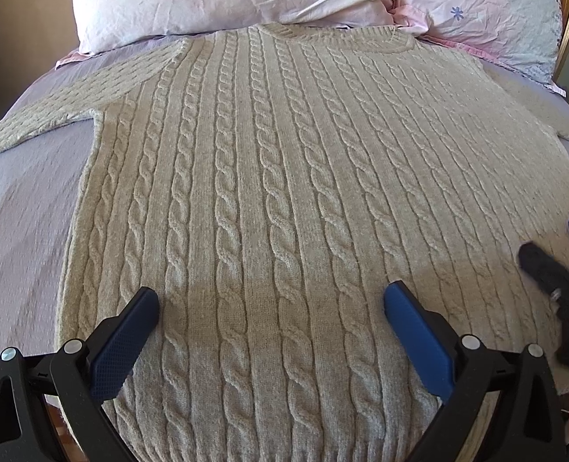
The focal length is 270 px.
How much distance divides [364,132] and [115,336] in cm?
17.1

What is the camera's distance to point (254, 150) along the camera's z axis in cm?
14.8

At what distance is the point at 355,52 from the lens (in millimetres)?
239

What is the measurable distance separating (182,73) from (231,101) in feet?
0.253

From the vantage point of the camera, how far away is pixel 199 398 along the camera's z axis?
0.081 meters

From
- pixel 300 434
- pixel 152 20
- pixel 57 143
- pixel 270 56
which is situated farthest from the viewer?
pixel 152 20

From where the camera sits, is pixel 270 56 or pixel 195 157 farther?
pixel 270 56

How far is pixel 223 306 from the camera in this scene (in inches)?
3.99

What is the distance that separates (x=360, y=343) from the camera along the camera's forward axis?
0.095 metres

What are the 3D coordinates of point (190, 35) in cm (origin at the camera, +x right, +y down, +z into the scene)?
(-12.8, -26.9, 28.6)

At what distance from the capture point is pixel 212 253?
0.367 feet

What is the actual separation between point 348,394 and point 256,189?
10.1 centimetres

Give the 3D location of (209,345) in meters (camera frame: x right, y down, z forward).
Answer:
(-0.027, 0.043, 0.092)

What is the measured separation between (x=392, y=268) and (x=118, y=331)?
0.109 m

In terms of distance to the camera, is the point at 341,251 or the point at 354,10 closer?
the point at 341,251

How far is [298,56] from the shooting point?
0.742 ft

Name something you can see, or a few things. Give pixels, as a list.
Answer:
- lilac sheet (9, 210)
- beige cable-knit sweater (273, 188)

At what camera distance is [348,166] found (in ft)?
0.472
